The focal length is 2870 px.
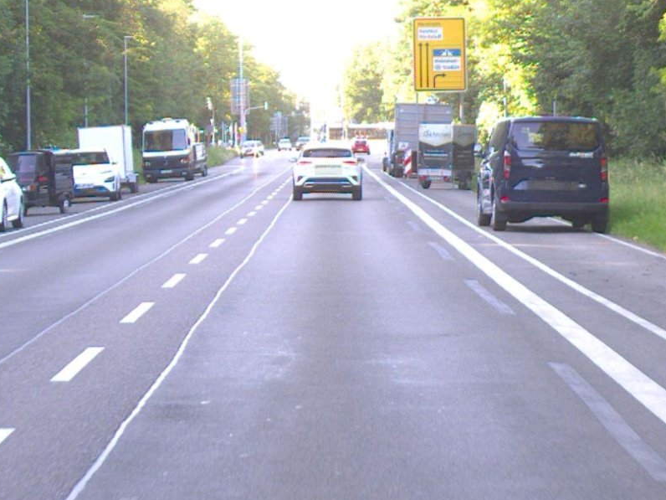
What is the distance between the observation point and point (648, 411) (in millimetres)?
16130

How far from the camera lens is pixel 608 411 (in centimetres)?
1598

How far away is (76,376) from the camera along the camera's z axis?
60.7 feet

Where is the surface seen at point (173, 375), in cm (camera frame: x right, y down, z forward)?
(-103, 80, 1853)

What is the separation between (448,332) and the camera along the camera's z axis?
74.4ft

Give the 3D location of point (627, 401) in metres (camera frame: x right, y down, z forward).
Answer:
(1.71, 0.87, 16.67)

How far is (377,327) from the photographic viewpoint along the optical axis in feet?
76.1

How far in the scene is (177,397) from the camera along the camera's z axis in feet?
55.9

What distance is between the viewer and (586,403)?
16488mm

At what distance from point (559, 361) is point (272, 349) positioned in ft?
7.75

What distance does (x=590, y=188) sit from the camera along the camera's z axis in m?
48.8

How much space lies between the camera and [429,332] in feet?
74.6

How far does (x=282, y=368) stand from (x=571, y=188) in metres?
30.1

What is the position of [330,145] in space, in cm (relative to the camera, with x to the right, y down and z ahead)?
(-7, -270, 7441)
